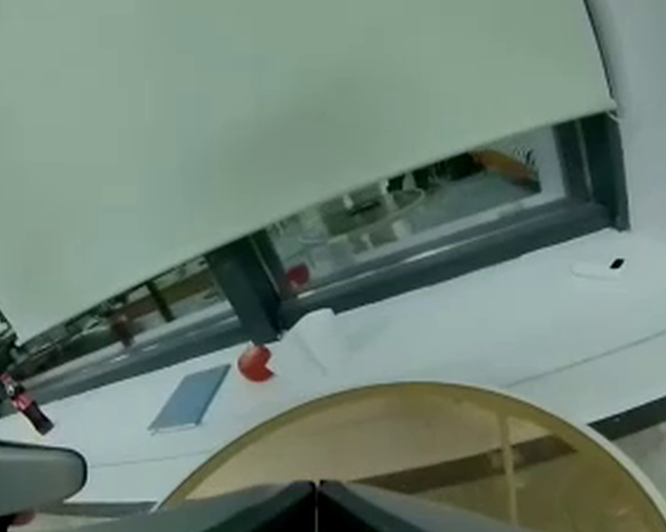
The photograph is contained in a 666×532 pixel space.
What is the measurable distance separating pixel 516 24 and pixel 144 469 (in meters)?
1.230

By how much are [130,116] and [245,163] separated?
271 mm

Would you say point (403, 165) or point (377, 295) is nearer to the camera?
point (403, 165)

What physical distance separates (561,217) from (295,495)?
0.910 m

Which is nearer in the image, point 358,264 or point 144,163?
point 144,163

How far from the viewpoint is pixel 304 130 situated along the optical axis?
0.650 m

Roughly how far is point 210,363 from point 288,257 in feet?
1.356

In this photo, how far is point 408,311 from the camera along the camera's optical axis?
2.527 ft

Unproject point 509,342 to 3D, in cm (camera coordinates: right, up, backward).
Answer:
(29.8, -12.3, -55.7)

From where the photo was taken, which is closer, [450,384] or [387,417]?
[450,384]

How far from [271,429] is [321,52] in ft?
2.095

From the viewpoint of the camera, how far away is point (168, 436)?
693 millimetres

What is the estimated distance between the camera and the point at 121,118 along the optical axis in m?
0.663

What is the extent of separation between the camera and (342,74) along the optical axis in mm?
611

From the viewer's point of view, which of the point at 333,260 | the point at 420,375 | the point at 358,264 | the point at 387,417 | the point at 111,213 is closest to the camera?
the point at 387,417

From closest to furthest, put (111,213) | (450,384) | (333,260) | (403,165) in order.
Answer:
1. (450,384)
2. (403,165)
3. (111,213)
4. (333,260)

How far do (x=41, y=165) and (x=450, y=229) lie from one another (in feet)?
3.557

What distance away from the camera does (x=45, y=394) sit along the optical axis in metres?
1.163

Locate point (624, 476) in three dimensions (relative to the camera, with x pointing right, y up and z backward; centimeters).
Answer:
(25.9, -17.5, -22.8)

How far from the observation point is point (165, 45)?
61.0 centimetres

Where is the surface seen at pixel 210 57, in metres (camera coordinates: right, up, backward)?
(-0.224, 0.396, -0.614)

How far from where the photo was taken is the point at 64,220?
755mm

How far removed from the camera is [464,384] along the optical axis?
0.415 metres
